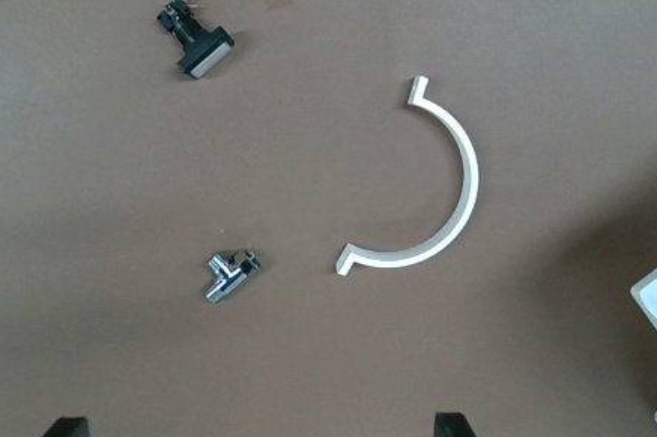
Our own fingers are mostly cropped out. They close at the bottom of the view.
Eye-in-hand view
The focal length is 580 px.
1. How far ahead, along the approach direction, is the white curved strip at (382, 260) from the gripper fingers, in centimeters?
37.3 centimeters
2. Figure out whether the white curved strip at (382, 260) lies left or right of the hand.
right
